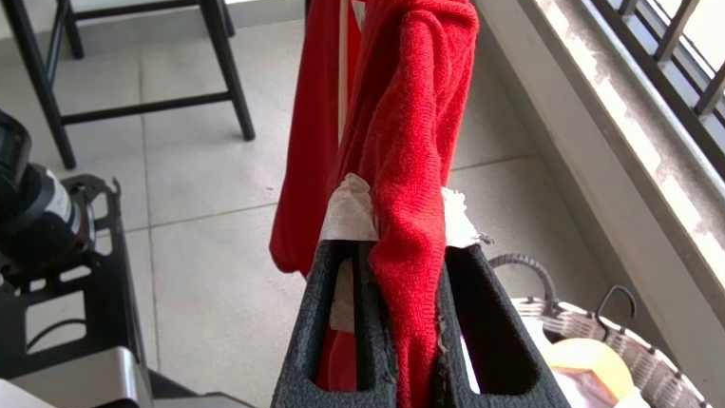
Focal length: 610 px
Is the laundry basket @ (642,366) or is the spot at (45,14) the farther one from the camera?
spot at (45,14)
Find the depth of the spot at (196,367). Measure in centimetres. Leave out the unit.
108.4
Which sits in front relative to the camera, the spot at (62,341) or the spot at (48,147)?
spot at (62,341)
